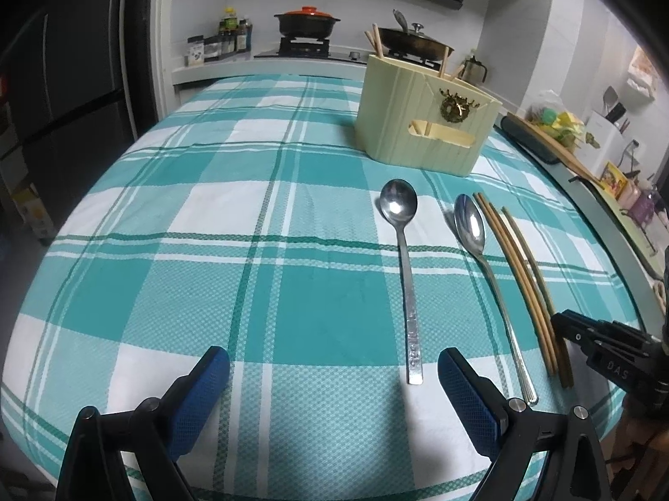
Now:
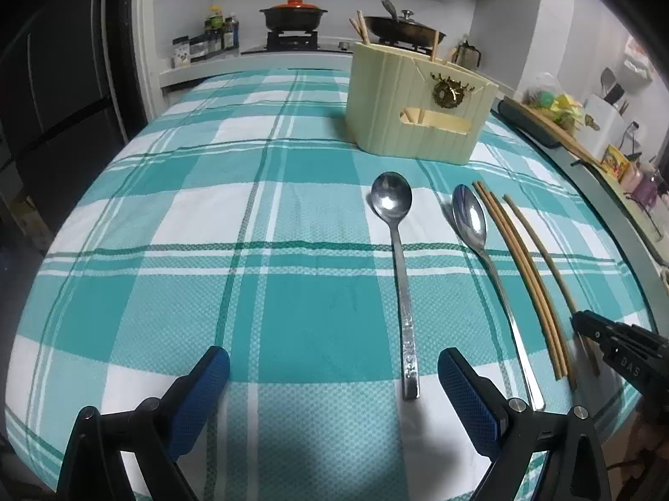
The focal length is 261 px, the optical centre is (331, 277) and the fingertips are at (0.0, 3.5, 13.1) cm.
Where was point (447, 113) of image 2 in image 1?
[453, 127]
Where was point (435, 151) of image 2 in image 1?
[439, 162]
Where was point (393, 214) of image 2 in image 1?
[400, 218]
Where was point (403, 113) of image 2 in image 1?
[411, 125]
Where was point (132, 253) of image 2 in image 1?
[148, 239]
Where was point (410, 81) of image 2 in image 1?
[420, 95]
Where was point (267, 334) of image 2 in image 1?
[282, 319]
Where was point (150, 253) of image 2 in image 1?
[167, 240]
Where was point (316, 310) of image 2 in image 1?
[328, 300]
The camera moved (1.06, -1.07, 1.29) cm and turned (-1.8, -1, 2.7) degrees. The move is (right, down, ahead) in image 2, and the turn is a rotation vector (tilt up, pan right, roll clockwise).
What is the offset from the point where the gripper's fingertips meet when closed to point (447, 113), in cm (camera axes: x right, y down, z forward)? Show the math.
Match in image 1: (453, 127)
Lens distortion: too large to triangulate
Estimated depth: about 22.6 cm
Right of the camera: about 12.9 cm
Down from the camera: about -18.1 cm
Offset = (right, down, depth) - fingertips = (12.9, -18.1, 22.6) - (0.0, 3.5, 13.1) = (12.9, -21.6, 9.5) cm
Would the fingertips close on that exact spot? no
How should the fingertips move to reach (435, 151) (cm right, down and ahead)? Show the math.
Match in image 1: (439, 162)
Lens distortion: too large to triangulate
Estimated depth: about 27.0 cm
Right of the camera: about 12.6 cm
Down from the camera: about -15.2 cm
Offset = (right, down, depth) - fingertips = (12.6, -15.2, 27.0) - (0.0, 3.5, 13.1) = (12.6, -18.7, 13.9) cm
Would the fingertips close on that exact spot? no
